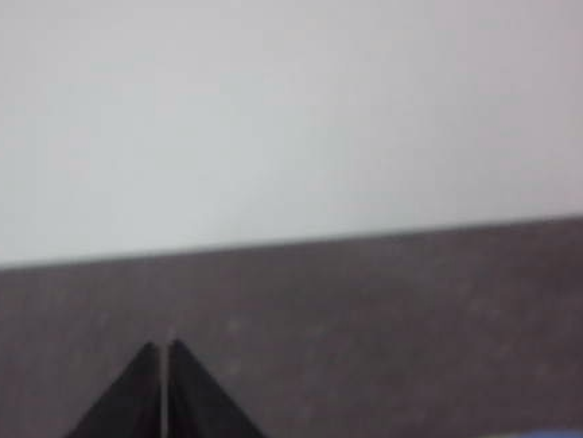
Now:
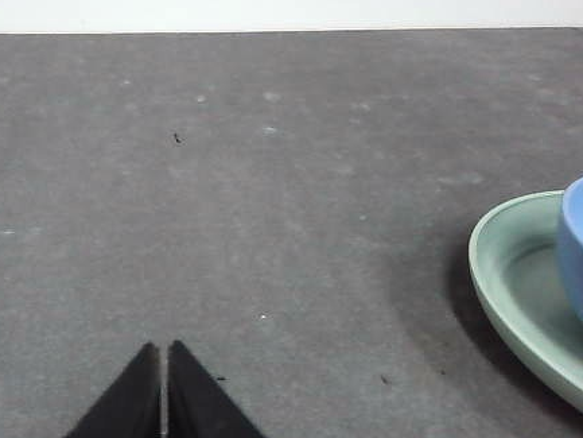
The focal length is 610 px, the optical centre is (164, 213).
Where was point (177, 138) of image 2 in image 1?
hidden
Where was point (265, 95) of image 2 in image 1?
[227, 326]
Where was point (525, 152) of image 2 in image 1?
[460, 381]
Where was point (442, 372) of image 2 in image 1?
out of view
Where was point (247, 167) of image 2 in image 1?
hidden
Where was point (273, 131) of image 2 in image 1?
[237, 370]
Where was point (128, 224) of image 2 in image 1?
out of view
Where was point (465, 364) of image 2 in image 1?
out of view
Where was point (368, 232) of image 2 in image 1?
out of view
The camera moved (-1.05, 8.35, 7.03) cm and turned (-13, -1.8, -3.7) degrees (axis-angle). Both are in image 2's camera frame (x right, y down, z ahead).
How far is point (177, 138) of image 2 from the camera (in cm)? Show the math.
Same point in image 1: hidden, so can't triangulate
Estimated depth ≈ 47.7 cm
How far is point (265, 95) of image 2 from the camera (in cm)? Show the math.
Same point in image 1: (227, 326)
Lens distortion: small
Corrected for the turn = (227, 326) rotated by (13, 1.8, 3.7) degrees = (242, 191)
Disparity in y = 191 − 95 = 96 px
Pixels from centre = 191 − 213 = -22 px
Depth = (focal length × move down − pixels from centre × move ahead) ÷ disparity = (610 × 8.35 − (-22) × 7.03) ÷ 96 = (5093.5 − (-154.66)) ÷ 96 = 5248.16 ÷ 96 = 54.7 cm
